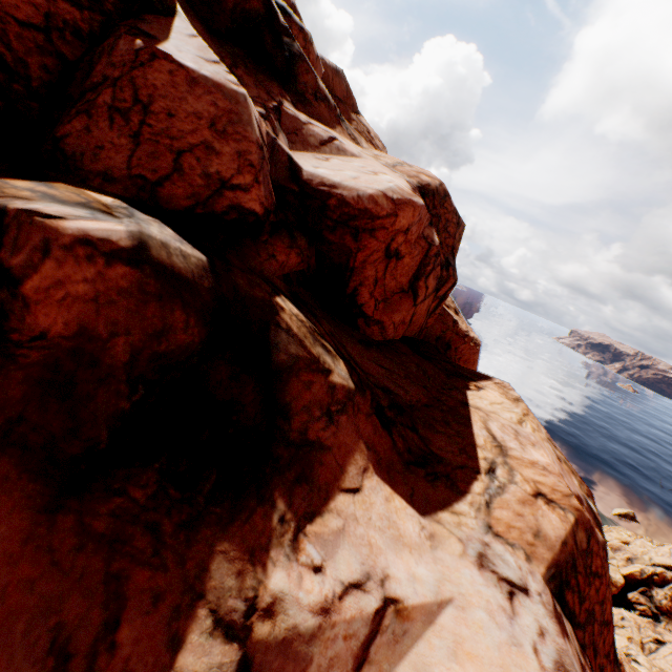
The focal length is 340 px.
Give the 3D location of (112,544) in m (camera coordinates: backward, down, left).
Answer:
(-4.95, 3.07, 3.29)

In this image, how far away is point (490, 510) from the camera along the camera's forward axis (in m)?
8.90

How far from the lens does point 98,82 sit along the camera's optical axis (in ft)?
26.2

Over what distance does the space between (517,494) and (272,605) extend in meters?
7.21

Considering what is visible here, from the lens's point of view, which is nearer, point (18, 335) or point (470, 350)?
point (18, 335)

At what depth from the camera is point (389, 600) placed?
250 inches

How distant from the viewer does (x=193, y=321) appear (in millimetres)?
6242

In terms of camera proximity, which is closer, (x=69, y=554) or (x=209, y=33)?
(x=69, y=554)

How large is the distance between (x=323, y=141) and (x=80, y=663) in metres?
15.8

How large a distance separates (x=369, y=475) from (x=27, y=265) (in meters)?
7.76

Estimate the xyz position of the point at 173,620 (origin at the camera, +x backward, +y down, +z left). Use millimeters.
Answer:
(-4809, 4065, 2322)

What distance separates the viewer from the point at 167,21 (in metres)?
9.52

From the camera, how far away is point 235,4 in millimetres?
13711

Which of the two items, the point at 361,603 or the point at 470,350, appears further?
the point at 470,350

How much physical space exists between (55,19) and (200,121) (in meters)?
4.17

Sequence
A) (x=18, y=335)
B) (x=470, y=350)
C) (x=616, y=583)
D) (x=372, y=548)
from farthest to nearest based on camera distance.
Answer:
(x=616, y=583) → (x=470, y=350) → (x=372, y=548) → (x=18, y=335)

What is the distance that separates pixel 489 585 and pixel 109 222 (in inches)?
405

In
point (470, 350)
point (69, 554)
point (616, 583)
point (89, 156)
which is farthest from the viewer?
point (616, 583)

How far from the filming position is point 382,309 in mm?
13828

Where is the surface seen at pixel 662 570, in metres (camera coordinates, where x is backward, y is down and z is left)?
(-26.81, 18.73, -26.02)

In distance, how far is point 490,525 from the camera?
28.2 ft

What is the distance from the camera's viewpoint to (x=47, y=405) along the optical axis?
5336 millimetres

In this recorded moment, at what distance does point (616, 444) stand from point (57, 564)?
293 ft
